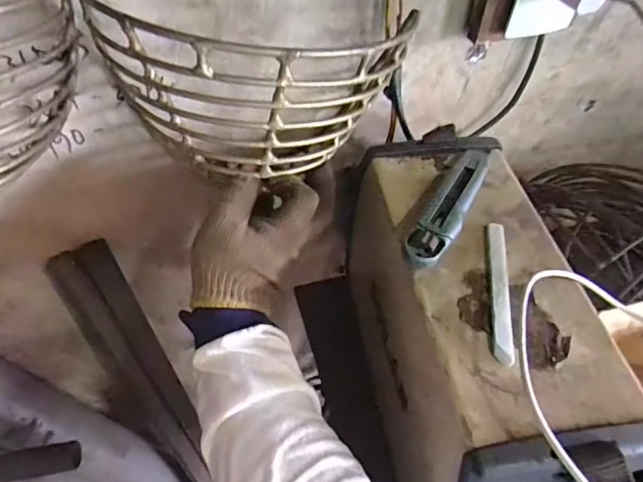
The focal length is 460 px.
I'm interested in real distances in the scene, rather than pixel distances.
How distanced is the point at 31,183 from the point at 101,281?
0.157 m

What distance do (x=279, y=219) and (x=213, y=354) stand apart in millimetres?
115

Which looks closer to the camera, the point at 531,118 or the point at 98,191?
the point at 98,191

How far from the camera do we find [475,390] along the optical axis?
0.299m

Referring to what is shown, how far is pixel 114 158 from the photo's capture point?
18.29 inches

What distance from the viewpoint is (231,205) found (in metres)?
0.368

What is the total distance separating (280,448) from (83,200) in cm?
34.0

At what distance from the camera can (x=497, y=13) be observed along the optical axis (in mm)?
414

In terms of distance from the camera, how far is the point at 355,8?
40.3 cm

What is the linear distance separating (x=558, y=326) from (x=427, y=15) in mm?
295

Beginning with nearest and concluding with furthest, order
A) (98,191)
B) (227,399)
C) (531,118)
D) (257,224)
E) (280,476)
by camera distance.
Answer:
(280,476) < (227,399) < (257,224) < (98,191) < (531,118)

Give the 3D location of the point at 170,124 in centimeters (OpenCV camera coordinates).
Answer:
(-11.4, -8.8, 35.0)

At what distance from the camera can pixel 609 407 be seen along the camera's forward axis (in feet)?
0.958

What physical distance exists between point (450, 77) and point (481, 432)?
35.7 cm

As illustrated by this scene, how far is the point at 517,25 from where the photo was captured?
1.369 feet

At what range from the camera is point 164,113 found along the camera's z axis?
1.131 feet

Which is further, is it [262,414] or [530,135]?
[530,135]

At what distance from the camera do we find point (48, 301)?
1.959ft

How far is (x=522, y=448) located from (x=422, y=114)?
364 mm

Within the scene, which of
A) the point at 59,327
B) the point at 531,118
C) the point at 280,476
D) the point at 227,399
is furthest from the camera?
the point at 59,327

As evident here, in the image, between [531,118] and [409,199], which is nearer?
[409,199]

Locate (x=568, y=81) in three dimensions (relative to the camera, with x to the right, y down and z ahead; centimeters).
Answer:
(28.3, -18.2, 52.9)

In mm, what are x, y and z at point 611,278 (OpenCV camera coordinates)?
(314, 40, 500)
